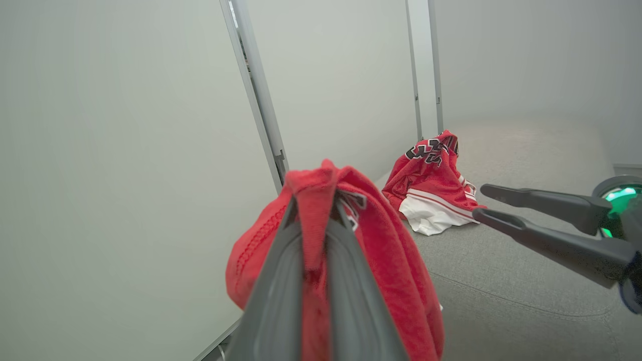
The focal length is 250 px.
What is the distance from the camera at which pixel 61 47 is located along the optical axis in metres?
0.413

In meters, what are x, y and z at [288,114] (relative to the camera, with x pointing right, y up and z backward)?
(-0.109, 0.193, -0.805)

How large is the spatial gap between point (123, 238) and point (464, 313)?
0.660 metres

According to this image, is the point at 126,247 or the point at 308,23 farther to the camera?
the point at 308,23

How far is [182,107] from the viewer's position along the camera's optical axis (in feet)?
1.888

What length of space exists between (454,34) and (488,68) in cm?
22.9

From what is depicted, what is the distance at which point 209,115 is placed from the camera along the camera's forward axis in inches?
24.54

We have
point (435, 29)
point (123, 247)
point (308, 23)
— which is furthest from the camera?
point (435, 29)

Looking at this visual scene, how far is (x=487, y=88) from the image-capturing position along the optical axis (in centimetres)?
112.4

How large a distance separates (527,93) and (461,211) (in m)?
0.938

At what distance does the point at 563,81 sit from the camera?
35.81 inches

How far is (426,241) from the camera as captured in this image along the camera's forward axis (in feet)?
1.484

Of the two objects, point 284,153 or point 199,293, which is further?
point 284,153

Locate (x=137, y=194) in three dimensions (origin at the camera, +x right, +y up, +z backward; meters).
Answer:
(-0.400, -0.047, -0.522)

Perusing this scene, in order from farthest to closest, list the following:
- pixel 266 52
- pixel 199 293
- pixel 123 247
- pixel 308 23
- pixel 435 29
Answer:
pixel 435 29 > pixel 308 23 > pixel 266 52 > pixel 199 293 > pixel 123 247

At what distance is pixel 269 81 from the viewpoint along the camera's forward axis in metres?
0.742

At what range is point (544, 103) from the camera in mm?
984

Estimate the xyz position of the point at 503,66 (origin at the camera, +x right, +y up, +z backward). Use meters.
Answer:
(0.791, 0.464, -1.038)

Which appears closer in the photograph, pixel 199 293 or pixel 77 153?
pixel 77 153

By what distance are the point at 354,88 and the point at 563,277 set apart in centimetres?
90.0

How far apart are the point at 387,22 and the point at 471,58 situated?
0.432 meters

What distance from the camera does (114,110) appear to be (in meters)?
0.482

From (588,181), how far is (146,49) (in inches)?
39.08
